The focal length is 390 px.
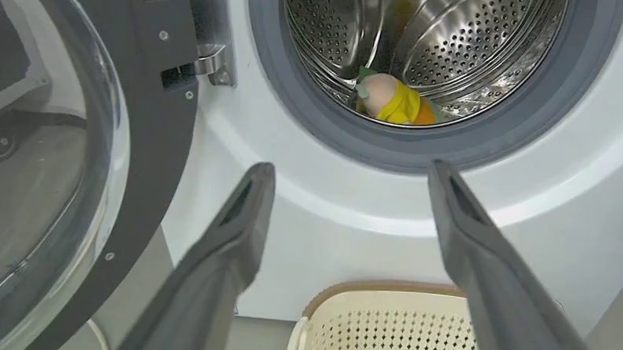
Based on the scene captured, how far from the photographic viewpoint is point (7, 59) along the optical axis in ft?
0.811

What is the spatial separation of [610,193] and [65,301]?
1.604ft

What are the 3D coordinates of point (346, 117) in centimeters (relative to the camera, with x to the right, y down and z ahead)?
(4.3, -7.0, 46.6)

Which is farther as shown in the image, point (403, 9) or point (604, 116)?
point (403, 9)

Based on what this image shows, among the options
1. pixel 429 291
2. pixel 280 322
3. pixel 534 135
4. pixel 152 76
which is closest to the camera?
pixel 152 76

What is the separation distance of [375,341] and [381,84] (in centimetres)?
37.1

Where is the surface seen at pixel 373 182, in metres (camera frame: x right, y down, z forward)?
(0.072, 0.009, 0.447)

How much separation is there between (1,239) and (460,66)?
694mm

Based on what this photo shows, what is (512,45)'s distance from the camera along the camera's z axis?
637mm

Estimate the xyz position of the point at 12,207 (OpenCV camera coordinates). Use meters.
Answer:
(-0.220, 0.024, 0.307)

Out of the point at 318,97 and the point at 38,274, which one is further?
the point at 318,97

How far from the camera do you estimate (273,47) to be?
37.4 centimetres

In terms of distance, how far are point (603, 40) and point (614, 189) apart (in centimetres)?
16.7

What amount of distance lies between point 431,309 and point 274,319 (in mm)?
235

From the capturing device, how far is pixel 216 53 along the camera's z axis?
37.2cm

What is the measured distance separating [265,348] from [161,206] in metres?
0.330

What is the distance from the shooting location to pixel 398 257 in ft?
1.587

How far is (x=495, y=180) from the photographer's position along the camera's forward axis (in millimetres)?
415

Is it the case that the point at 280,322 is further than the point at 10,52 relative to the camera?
Yes

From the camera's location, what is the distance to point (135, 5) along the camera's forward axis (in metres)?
0.286

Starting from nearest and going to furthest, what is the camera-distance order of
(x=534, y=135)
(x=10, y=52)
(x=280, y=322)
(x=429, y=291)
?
(x=10, y=52), (x=534, y=135), (x=429, y=291), (x=280, y=322)

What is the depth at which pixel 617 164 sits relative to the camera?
35.7cm

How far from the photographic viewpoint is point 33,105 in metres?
0.274
